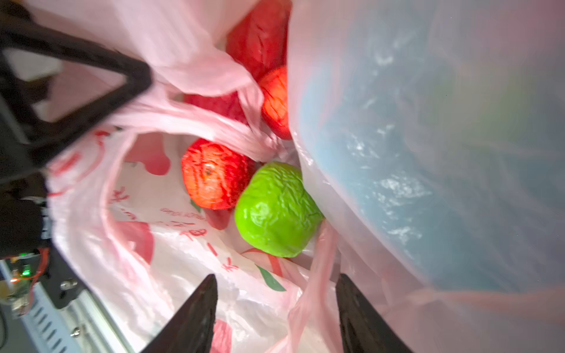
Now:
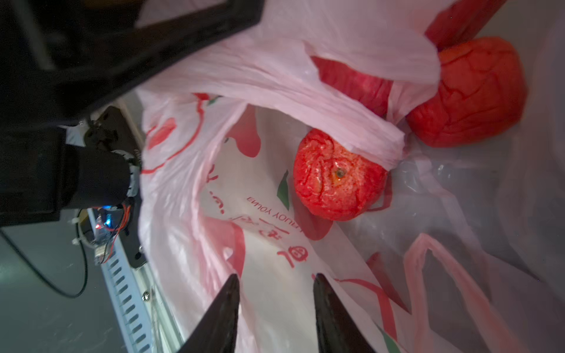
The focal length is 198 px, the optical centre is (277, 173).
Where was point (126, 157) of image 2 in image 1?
[38, 201]
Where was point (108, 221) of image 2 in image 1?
[26, 272]
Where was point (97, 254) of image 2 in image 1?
[16, 307]
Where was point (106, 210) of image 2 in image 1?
[22, 259]
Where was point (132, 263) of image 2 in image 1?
[57, 304]
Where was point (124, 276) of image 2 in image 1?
[50, 322]
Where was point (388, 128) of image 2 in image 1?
[223, 131]
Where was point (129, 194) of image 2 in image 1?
[44, 236]
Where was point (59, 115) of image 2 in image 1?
moved
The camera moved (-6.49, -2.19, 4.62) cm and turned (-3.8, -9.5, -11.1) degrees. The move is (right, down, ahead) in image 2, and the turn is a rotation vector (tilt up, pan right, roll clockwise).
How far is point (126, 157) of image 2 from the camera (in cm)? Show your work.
Match in image 1: (38, 201)
Lens distortion: small
With the camera's turn undone = (38, 201) rotated by (3.8, 9.5, 11.1) degrees = (106, 148)
Disparity in x = 106 - 126 = -20 px
Pixels from centre = 106 - 277 = -171 px
Depth = (focal length · move right - pixels from centre · move ahead) / disparity = (198 · (-6.49) - (-171) · 4.62) / (-20) = (-1285.02 - (-790.02)) / (-20) = -495 / (-20) = 24.8 cm
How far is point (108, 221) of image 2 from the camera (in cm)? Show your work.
Match in image 1: (26, 272)
Lens distortion: small, but non-square pixels can throw off triangulation
Estimated depth ≈ 25.1 cm
